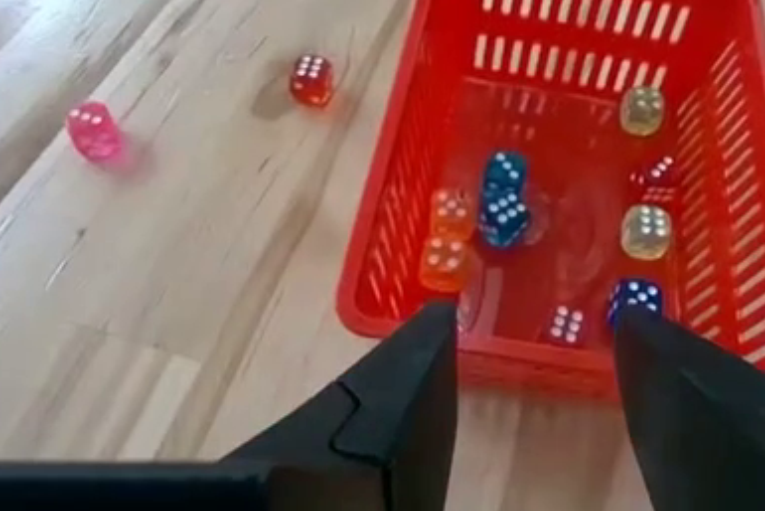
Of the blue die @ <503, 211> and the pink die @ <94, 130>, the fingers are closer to the blue die.
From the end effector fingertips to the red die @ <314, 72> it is 0.166 m.
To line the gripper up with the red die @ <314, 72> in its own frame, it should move 0.071 m to the left and 0.026 m up.
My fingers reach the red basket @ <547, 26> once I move 0.017 m to the right, 0.042 m up and 0.157 m forward.
